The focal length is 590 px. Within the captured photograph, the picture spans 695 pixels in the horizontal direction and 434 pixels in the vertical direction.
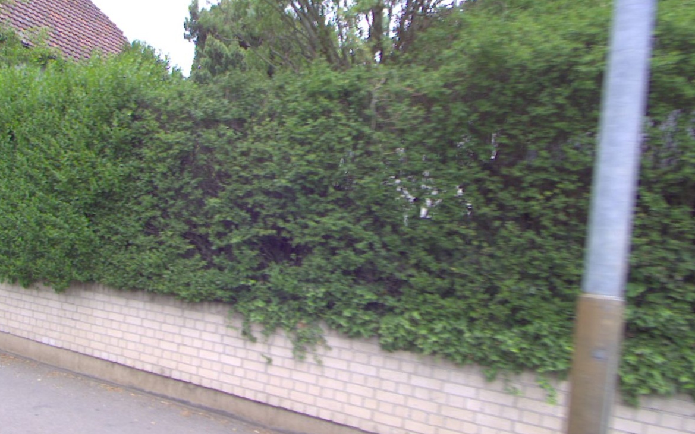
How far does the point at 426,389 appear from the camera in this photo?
4.36m

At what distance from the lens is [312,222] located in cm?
472

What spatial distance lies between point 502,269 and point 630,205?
5.83ft

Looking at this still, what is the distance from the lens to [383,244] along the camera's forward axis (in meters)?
4.46

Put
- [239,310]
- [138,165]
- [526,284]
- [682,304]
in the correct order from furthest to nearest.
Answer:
[138,165], [239,310], [526,284], [682,304]

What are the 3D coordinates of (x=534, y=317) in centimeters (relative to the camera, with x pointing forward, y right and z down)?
(402, 122, 64)

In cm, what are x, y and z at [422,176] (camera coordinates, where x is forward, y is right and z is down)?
(429, 51, -27)

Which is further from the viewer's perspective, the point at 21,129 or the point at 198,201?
the point at 21,129

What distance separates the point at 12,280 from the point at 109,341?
178 cm

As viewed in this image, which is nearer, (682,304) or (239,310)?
(682,304)

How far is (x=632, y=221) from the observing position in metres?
2.38

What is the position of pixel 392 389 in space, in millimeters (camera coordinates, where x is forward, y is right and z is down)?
(4461, 340, 1272)

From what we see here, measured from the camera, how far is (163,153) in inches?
215

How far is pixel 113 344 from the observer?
226 inches

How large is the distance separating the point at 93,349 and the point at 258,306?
2215 mm

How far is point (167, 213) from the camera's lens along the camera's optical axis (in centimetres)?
579

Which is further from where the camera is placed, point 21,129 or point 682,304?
point 21,129

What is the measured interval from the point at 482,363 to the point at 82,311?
4205mm

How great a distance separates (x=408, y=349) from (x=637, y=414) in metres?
1.49

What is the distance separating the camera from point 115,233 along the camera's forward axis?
5606 mm

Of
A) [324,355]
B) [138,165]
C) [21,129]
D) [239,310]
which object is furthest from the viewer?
[21,129]

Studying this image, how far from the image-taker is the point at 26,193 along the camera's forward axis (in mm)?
6054

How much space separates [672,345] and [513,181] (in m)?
1.43
